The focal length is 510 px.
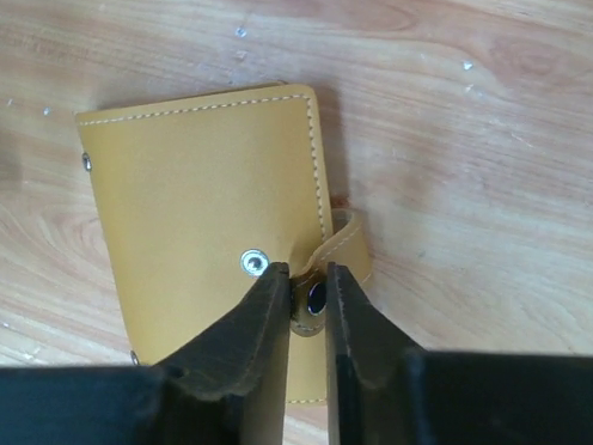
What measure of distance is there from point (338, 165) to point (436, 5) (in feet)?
0.18

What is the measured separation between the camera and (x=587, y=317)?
15.9cm

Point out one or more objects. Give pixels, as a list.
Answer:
- matching stud [254, 258]

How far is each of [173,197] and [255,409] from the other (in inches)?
4.06

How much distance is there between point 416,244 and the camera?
0.17m

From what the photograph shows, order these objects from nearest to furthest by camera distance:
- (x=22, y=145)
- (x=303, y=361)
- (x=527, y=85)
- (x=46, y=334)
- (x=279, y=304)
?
(x=279, y=304) → (x=527, y=85) → (x=303, y=361) → (x=22, y=145) → (x=46, y=334)

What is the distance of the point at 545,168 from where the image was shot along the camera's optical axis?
15.0 centimetres

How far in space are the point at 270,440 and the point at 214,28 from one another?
12.2 centimetres

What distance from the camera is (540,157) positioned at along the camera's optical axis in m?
0.15

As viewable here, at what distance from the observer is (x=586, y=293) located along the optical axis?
157 mm

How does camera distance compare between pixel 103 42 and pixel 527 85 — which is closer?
pixel 527 85

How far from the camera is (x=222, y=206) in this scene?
0.16 m

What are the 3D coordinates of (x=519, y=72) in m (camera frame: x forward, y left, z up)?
(0.145, -0.064, 0.043)

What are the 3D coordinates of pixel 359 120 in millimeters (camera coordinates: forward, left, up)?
(158, -19, 32)

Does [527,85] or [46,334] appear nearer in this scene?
[527,85]

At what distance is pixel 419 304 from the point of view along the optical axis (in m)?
0.17

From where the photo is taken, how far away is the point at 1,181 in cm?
19.2
